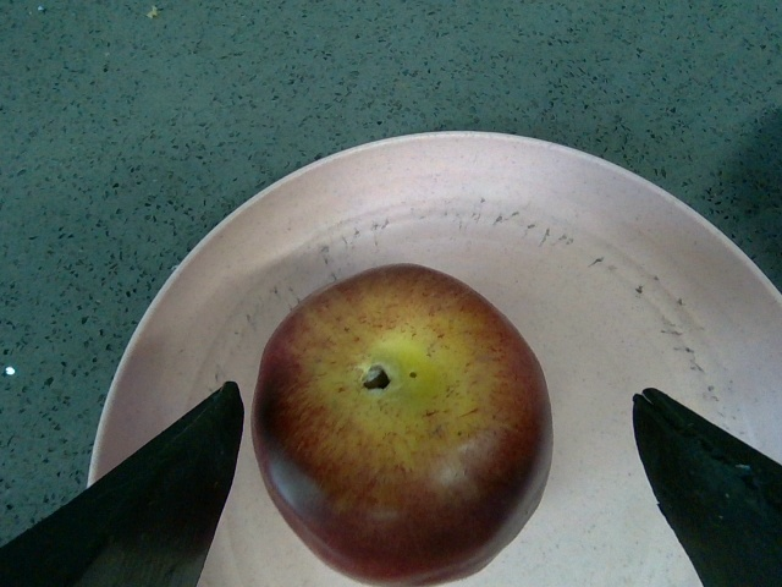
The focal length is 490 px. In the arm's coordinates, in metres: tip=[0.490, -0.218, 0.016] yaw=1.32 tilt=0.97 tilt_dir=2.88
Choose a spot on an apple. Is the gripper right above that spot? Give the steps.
Apple: at (403, 409)
Going straight down, the gripper lands at: (433, 403)
Error right in the picture ≈ -0.006 m
Error up in the picture ≈ -0.002 m
Picture right, in the arm's axes = (cos(yaw), sin(yaw)) = (cos(1.32), sin(1.32)) = (0.248, 0.969)
Picture up, in the arm's axes = (-sin(yaw), cos(yaw)) = (-0.969, 0.248)
Move = error right · picture right + error up · picture up = -0.006 · (0.248, 0.969) + (-0.002) · (-0.969, 0.248) = (0.000, -0.006) m
Target = tip + move = (0.490, -0.218) + (0.000, -0.006) = (0.490, -0.224) m
Length of the move = √(0.000² + (-0.006)²) = 0.006 m
Lined up (within 0.02 m)? 0.006 < 0.02, so yes
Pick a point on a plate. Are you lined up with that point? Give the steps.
Plate: at (628, 294)
Going straight down, the gripper lands at: (433, 403)
Error right in the picture ≈ 0.081 m
Error up in the picture ≈ 0.056 m
Picture right, in the arm's axes = (cos(yaw), sin(yaw)) = (cos(1.32), sin(1.32)) = (0.248, 0.969)
Picture up, in the arm's axes = (-sin(yaw), cos(yaw)) = (-0.969, 0.248)
Move = error right · picture right + error up · picture up = 0.081 · (0.248, 0.969) + 0.056 · (-0.969, 0.248) = (-0.034, 0.092) m
Target = tip + move = (0.490, -0.218) + (-0.034, 0.092) = (0.456, -0.126) m
Length of the move = √((-0.034)² + 0.092²) = 0.098 m
Lined up (within 0.02 m)? 0.098 ≥ 0.02, so no
